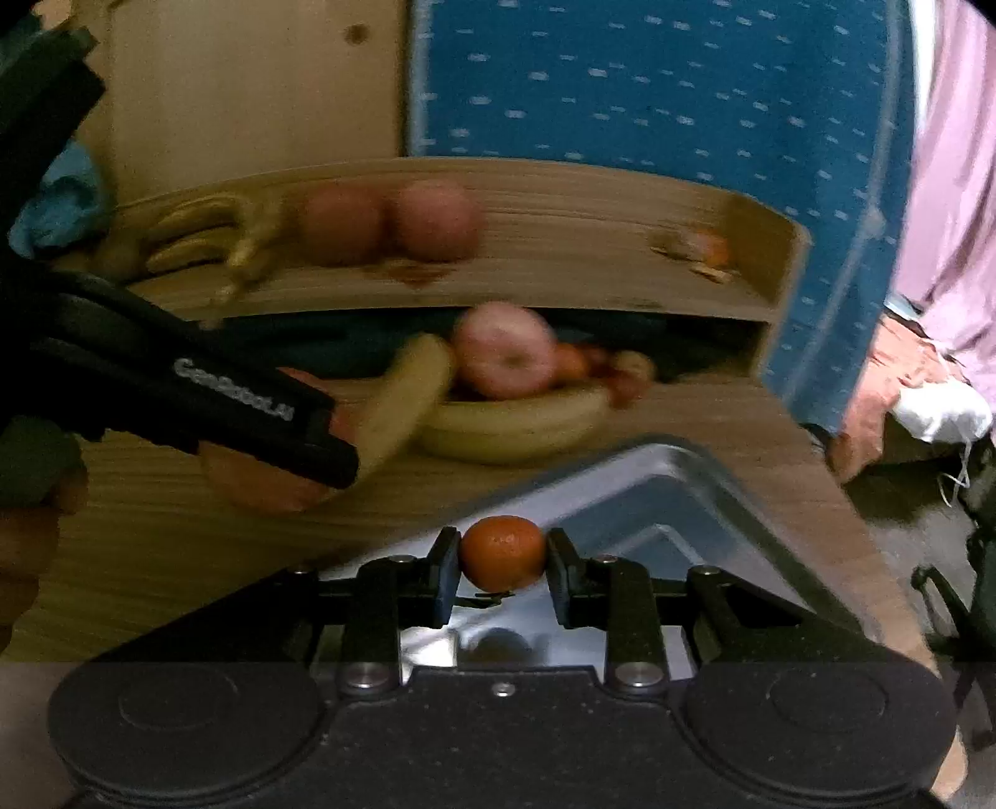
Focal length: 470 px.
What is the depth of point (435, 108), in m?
0.309
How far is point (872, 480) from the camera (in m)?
1.274
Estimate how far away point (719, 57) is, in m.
0.267
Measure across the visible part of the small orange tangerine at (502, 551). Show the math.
Real size ~ 2.3 cm
Edges: (502, 515), (502, 593)
Size in pixels = 593 - 515 = 78 px
